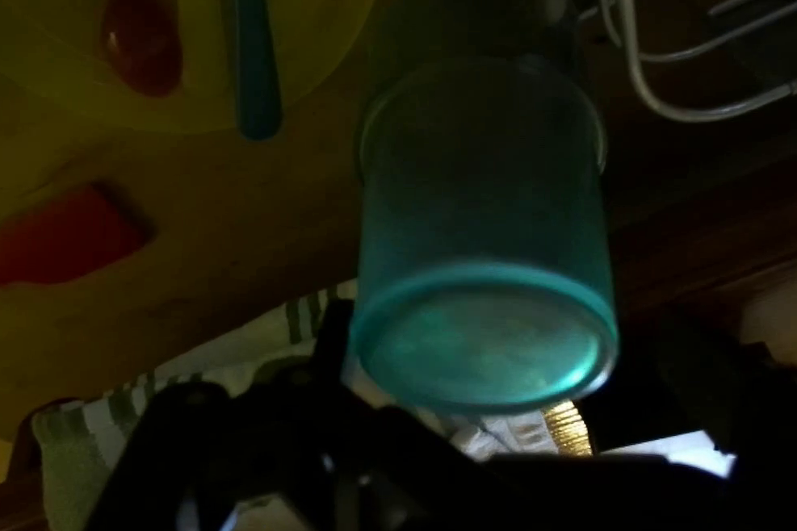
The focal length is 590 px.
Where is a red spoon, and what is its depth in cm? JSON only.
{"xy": [144, 41], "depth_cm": 27.1}
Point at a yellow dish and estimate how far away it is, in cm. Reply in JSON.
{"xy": [50, 41], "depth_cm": 26.5}
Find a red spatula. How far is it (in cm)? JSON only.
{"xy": [68, 238], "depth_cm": 35.3}
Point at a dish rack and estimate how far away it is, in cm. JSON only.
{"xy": [696, 115], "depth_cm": 21.9}
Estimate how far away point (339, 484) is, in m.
0.096
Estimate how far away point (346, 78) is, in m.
0.309
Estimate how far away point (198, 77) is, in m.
0.289
